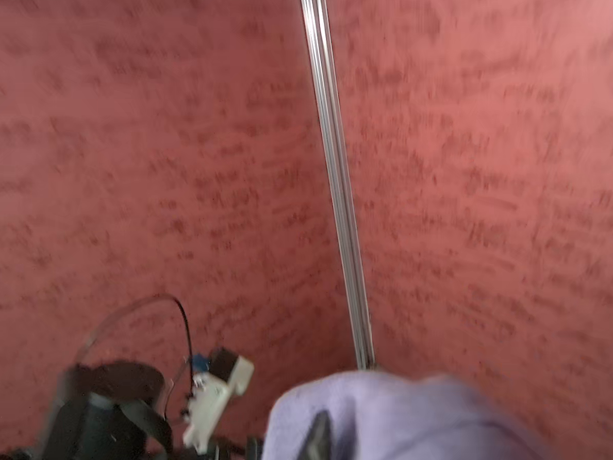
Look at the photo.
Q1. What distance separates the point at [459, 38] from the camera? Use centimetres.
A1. Roughly 42.2 cm from the viewpoint.

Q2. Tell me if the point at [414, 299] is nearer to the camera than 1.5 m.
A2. yes

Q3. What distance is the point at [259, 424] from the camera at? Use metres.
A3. It's 0.795 m away.

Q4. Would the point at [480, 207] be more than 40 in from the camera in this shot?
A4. no

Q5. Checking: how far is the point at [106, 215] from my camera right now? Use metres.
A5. 0.571 m.

